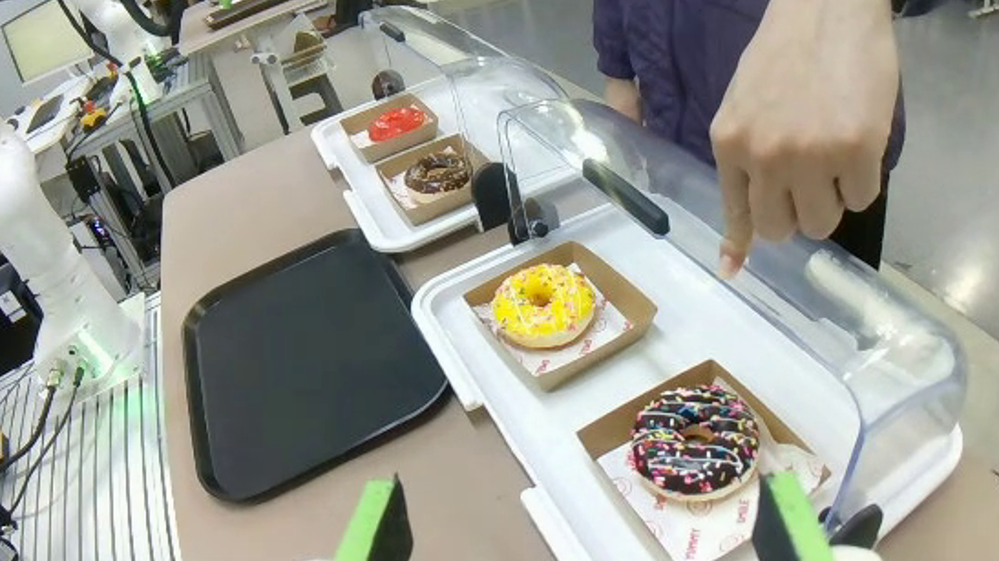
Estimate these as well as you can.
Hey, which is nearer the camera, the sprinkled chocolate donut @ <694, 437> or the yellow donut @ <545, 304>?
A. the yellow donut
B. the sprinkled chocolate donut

B

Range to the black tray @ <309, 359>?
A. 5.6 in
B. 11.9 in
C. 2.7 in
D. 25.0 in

D

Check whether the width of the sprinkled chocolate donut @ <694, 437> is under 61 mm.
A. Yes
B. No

B

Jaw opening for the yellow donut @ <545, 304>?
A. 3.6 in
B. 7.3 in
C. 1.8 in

A

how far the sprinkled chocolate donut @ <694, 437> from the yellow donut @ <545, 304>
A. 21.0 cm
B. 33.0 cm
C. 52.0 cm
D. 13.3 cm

A

